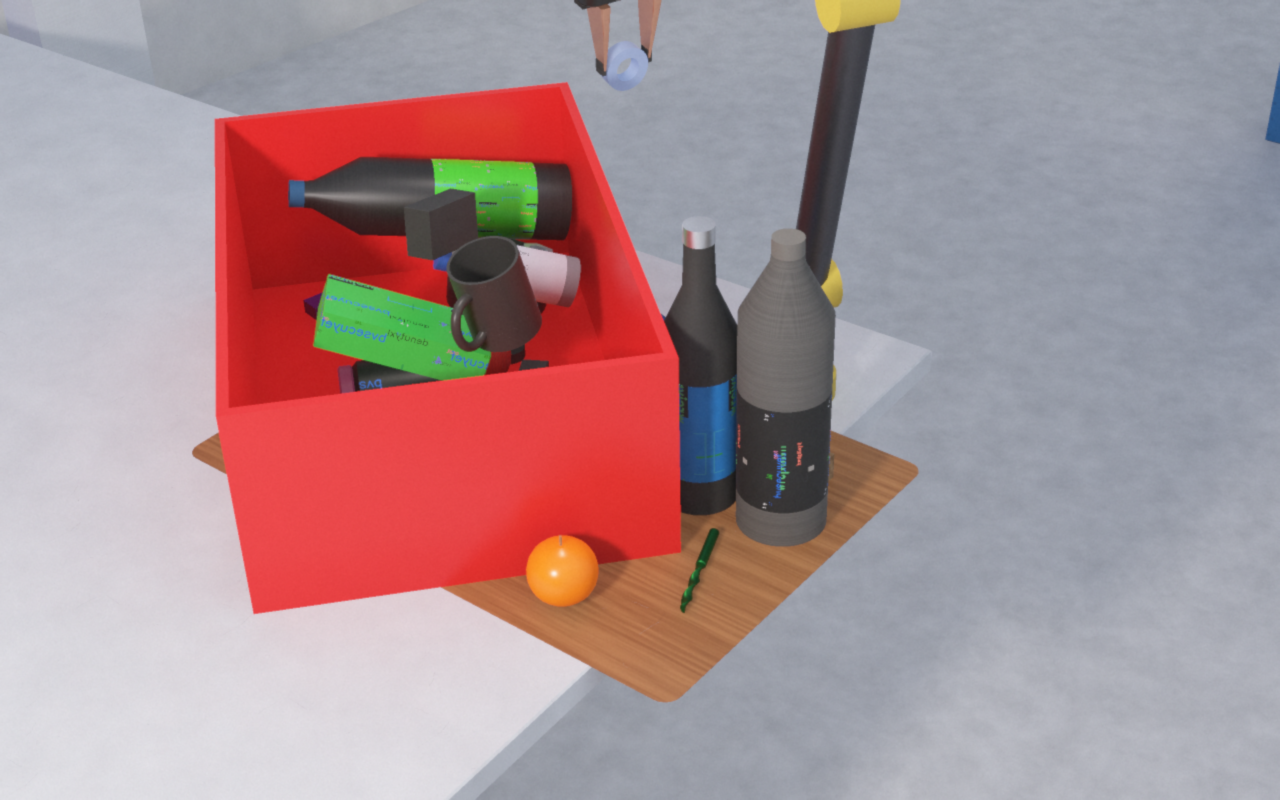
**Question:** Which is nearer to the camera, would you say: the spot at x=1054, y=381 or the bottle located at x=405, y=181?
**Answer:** The bottle located at x=405, y=181.

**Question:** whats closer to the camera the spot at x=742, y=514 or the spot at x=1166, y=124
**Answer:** The spot at x=742, y=514.

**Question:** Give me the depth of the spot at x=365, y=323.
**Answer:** Around 5.7 feet.

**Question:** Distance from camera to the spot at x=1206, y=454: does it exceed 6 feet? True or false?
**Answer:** True.

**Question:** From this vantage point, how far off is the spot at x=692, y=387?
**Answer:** Around 5.4 feet.

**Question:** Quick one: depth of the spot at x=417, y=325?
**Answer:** Around 5.9 feet.

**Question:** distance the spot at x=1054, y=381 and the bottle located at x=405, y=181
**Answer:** Around 6.1 feet.

